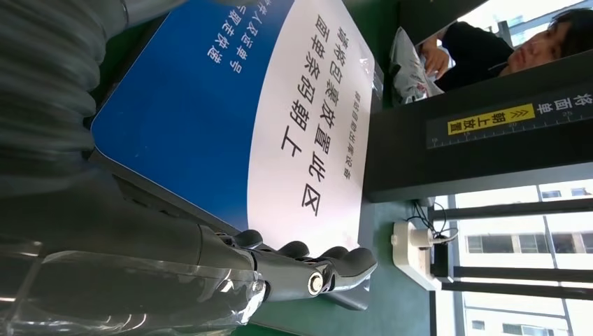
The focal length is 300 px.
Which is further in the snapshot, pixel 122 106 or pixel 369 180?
pixel 369 180

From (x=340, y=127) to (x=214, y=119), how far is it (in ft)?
0.75

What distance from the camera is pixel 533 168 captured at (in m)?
0.34

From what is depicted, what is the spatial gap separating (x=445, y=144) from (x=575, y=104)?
14.2cm

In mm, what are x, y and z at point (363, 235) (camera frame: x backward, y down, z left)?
(-442, 94, -100)

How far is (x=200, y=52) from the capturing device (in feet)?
0.85

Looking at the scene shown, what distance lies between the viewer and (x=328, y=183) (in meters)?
0.39

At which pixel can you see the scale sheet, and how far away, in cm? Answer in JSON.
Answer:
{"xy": [280, 119], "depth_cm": 33.0}

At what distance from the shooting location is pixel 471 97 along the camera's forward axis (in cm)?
43.0

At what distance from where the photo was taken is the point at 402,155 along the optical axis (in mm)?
452

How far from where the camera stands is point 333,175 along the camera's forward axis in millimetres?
401

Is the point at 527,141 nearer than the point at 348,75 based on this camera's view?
Yes

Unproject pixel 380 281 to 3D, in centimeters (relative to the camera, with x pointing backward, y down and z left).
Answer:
(-55.1, 20.0, -15.5)

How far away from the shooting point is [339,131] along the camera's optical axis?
0.43m

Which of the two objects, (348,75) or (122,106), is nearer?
(122,106)

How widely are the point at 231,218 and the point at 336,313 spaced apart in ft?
0.83

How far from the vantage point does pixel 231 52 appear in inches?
11.36

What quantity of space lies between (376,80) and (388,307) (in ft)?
1.43
